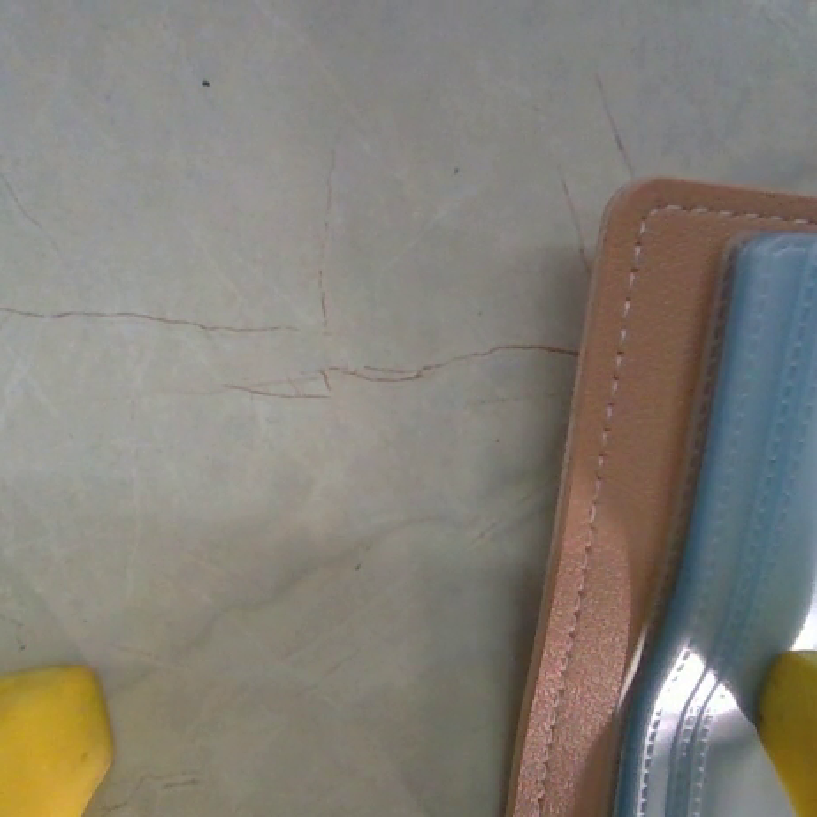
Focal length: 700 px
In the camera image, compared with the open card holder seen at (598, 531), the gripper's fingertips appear lower.
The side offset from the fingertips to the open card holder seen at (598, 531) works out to 2 cm right.
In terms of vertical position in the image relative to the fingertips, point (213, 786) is further down.
